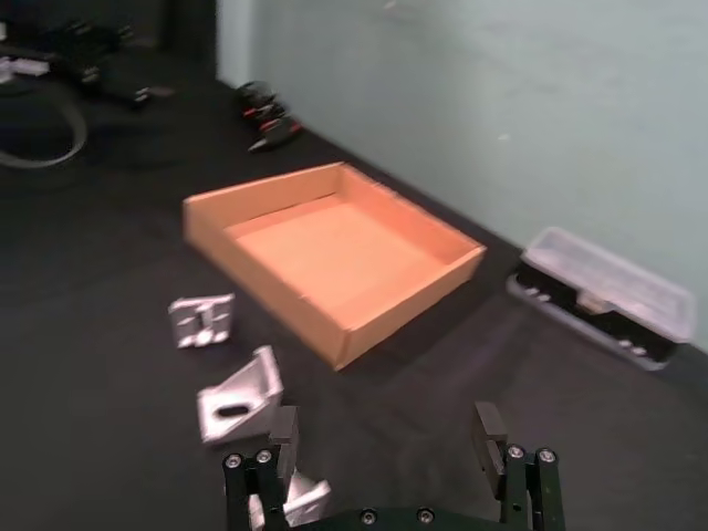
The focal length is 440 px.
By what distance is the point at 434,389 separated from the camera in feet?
1.060

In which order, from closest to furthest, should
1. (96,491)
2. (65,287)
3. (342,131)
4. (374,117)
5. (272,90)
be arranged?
(96,491)
(65,287)
(374,117)
(342,131)
(272,90)

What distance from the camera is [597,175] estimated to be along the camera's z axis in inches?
27.32

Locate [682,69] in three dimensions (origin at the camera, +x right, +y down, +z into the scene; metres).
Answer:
(0.446, -0.268, 0.586)

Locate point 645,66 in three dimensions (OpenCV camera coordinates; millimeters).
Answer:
(413, -282, 610)

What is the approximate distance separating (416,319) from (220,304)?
17.3 cm

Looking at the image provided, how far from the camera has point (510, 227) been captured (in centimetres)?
82.5

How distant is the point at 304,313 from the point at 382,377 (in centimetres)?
7.4

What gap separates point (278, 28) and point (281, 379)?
1.008 metres

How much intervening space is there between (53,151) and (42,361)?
0.980 ft

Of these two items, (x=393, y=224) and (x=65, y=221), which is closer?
(x=65, y=221)

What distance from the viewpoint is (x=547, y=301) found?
0.428 meters

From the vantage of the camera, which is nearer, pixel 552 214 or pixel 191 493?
pixel 191 493

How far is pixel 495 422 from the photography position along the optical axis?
0.486 feet

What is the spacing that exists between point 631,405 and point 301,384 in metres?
0.275

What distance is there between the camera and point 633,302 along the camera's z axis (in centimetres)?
39.7

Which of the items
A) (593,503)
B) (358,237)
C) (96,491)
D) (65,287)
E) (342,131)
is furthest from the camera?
(342,131)

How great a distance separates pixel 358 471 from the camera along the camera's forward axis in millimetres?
259

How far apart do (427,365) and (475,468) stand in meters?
0.084

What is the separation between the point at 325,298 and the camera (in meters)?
0.375

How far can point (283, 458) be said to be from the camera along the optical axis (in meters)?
0.136

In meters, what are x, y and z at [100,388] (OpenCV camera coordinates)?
(-0.154, 0.075, 0.263)

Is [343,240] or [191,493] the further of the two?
[343,240]
